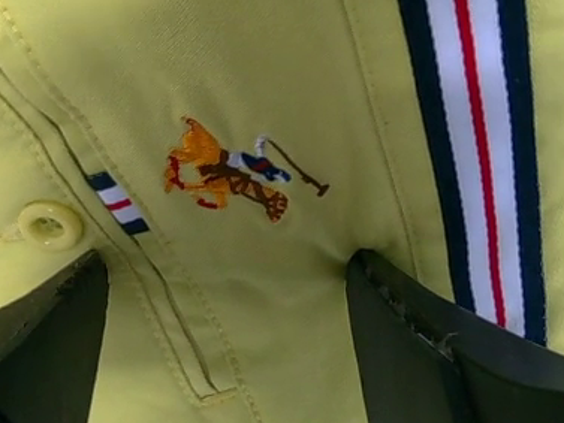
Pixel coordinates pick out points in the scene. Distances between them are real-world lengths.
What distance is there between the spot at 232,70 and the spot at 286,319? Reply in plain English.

Between the spot at 232,70 and the spot at 286,319, the distance is 2.7 inches.

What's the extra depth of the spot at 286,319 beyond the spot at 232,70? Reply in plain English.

The range offset of the spot at 286,319 beyond the spot at 232,70 is 1.5 inches.

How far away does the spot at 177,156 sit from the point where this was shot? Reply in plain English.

In this image, the depth of the spot at 177,156 is roughly 4.9 inches.

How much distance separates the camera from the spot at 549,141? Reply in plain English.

The estimated depth of the spot at 549,141 from the camera is 5.0 inches.

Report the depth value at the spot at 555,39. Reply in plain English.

The depth of the spot at 555,39 is 4.5 inches.

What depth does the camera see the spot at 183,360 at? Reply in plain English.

The image puts the spot at 183,360 at a depth of 6.3 inches.

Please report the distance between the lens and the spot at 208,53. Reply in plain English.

Seen from the camera, the spot at 208,53 lies at a depth of 4.4 inches.

